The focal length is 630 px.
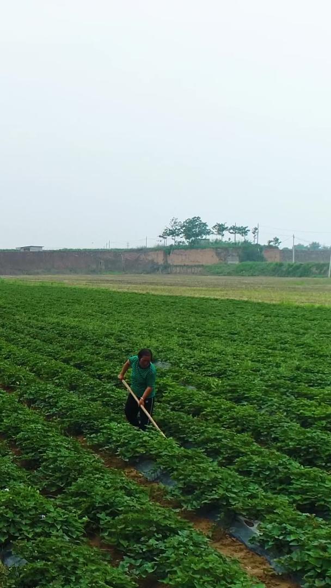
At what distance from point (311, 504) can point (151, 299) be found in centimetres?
2504

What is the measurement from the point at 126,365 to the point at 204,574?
436 centimetres

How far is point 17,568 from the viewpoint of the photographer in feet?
15.6

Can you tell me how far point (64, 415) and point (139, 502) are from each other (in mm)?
3589

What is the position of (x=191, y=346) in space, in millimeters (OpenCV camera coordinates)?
(653, 1299, 15688)

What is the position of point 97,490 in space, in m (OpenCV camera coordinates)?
(-0.65, 1.87, 6.06)

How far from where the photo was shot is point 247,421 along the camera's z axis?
8664mm

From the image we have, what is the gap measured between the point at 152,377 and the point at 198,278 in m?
65.7

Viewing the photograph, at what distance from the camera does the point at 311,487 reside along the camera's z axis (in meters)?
6.20

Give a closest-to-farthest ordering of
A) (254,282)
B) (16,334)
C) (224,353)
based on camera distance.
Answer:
(224,353), (16,334), (254,282)

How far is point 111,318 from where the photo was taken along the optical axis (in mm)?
22250

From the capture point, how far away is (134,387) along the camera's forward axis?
8609mm

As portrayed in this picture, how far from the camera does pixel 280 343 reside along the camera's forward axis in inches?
638

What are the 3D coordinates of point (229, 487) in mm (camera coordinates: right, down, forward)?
(622, 1882, 6168)

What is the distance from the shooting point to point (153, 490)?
6652 mm

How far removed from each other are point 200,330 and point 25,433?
36.6ft

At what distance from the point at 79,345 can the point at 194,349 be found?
281 cm

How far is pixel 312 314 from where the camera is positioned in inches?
953

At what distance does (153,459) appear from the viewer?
7.47 meters

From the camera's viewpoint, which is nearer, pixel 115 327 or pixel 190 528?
pixel 190 528

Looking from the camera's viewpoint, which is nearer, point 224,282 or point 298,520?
point 298,520

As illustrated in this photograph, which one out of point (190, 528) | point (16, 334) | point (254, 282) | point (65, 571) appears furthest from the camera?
point (254, 282)

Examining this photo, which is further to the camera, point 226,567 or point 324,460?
point 324,460
